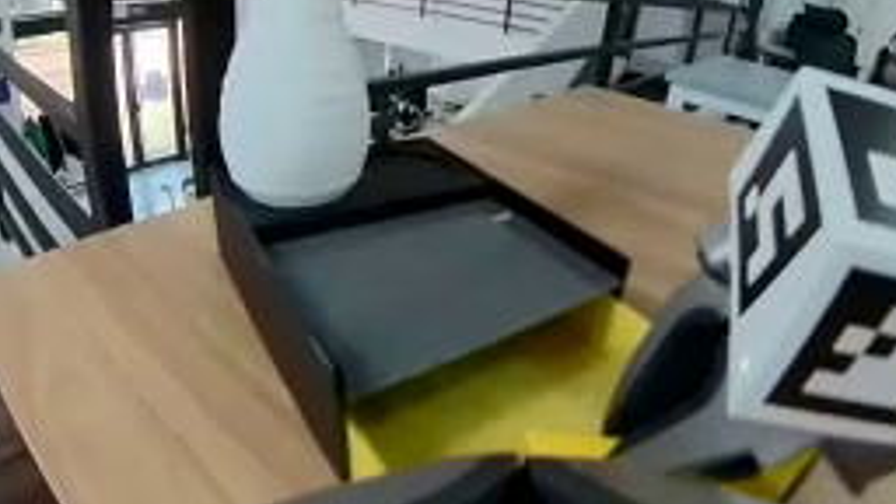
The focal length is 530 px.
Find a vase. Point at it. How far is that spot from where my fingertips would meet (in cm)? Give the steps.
Where the fingertips would meet: at (543, 437), depth ≈ 11.0 cm
Vase: at (292, 117), depth ≈ 31.5 cm
Forward = object depth − fingertip depth = 31.5 − 11.0 = 20.5 cm
Right of the fingertips ≈ -14.3 cm
Down from the fingertips ≈ -10.2 cm
Straight-line distance = √(forward² + right² + down²) = √(20.5² + (-14.3)² + (-10.2)²) = 27.0 cm
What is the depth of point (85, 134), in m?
0.52
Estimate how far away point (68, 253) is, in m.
0.37
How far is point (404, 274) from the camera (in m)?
0.32
